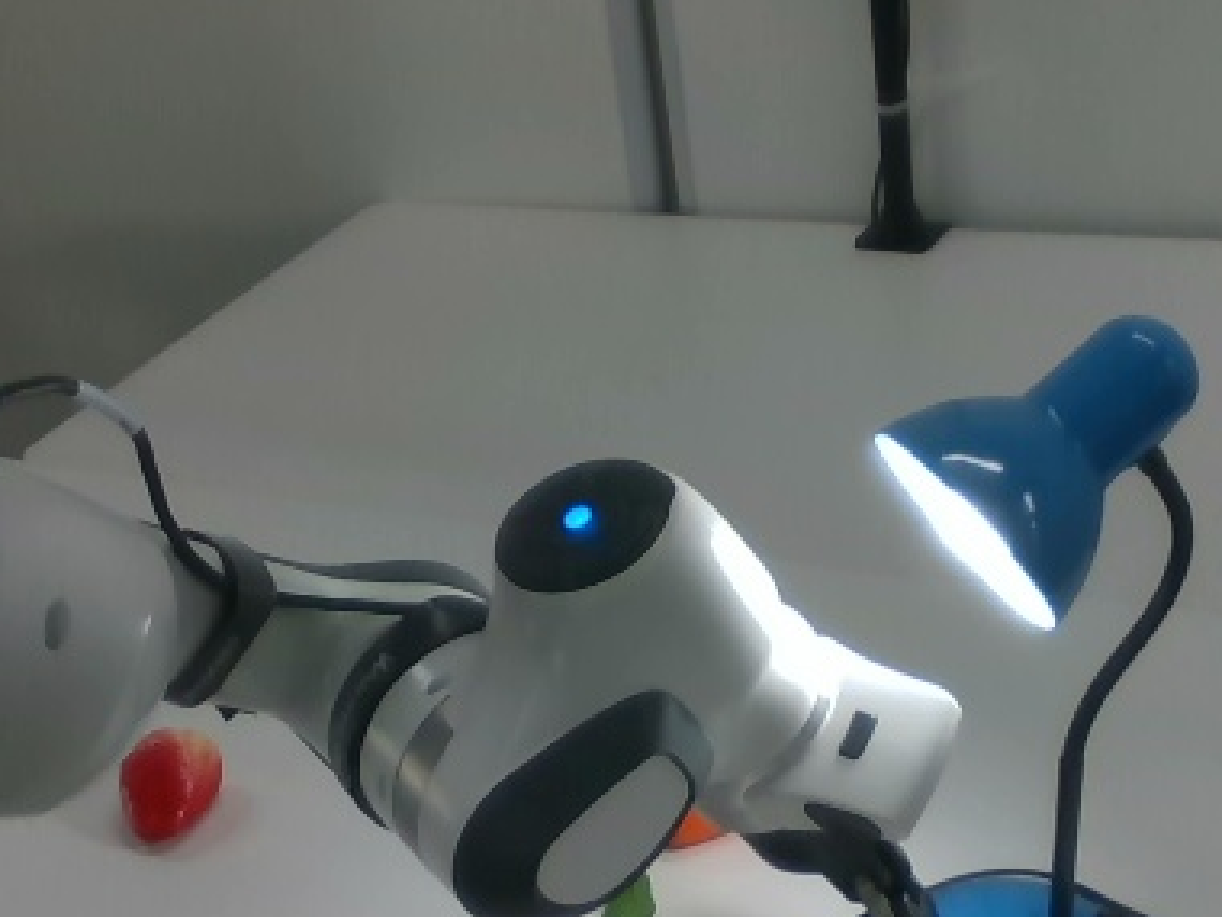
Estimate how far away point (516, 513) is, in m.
0.733
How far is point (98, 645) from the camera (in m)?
0.564
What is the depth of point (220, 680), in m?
0.744
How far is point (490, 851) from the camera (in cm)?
71.5
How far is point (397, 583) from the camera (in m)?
0.796
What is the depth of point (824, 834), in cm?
84.4
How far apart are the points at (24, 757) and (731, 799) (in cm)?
32.2
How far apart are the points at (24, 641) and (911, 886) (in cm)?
50.3
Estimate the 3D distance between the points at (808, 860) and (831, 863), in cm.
1.1
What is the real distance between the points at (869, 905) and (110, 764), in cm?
39.8
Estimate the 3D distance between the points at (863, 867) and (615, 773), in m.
0.194
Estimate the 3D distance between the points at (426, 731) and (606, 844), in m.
0.080
